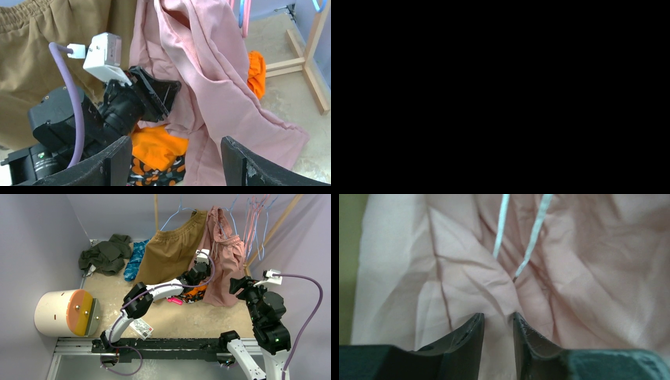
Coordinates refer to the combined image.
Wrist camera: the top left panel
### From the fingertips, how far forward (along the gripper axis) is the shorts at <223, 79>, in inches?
approx. 2.9 inches

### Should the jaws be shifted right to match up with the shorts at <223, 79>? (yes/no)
yes

